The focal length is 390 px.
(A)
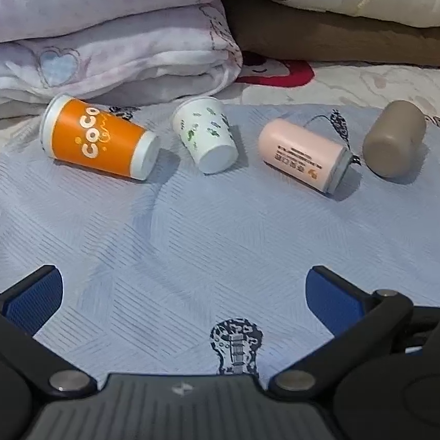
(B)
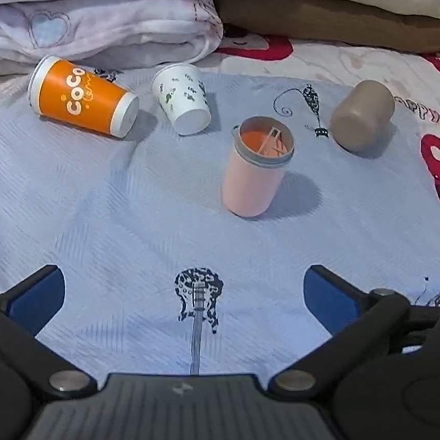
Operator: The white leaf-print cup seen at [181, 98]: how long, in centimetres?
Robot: 10.0
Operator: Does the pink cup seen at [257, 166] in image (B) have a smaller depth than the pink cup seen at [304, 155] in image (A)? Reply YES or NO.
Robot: YES
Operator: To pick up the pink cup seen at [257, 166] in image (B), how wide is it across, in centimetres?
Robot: 6.1
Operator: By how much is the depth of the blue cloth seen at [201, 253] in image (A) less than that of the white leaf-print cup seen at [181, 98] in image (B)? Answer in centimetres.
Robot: 7.8
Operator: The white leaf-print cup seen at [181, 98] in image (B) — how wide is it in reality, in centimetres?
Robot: 6.2
